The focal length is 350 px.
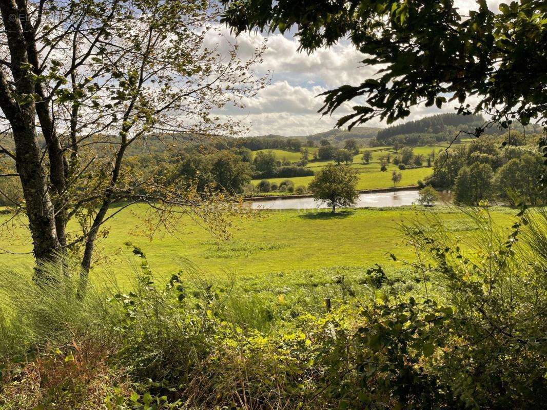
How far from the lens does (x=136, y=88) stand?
221 inches

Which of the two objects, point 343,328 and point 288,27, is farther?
point 343,328

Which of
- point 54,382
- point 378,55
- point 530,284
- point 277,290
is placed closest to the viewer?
point 378,55

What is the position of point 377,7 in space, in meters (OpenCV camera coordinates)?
(0.59, -1.12, 1.97)

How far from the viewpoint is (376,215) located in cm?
5050

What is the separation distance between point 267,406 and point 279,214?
5265 cm

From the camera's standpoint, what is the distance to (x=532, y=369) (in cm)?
235

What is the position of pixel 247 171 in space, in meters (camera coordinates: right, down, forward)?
(-3.35, -4.26, 43.91)

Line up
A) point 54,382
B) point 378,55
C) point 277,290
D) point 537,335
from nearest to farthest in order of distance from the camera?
point 378,55, point 537,335, point 54,382, point 277,290

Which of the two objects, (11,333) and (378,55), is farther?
(11,333)

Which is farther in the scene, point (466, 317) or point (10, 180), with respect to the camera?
point (10, 180)

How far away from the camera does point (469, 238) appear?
14.8ft

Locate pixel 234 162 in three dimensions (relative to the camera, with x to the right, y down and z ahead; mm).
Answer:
(-1151, -1241, 10164)

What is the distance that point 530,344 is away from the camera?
2.05 metres

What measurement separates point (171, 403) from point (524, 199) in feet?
12.1

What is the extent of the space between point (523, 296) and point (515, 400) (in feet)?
4.86

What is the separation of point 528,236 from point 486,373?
2341 mm

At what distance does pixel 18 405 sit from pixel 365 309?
2.98m

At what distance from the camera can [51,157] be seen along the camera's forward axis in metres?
6.91

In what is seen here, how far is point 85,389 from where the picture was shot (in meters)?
2.74

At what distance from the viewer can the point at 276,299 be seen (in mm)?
12336

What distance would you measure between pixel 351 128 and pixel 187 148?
23.8 feet

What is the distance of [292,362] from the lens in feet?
11.1
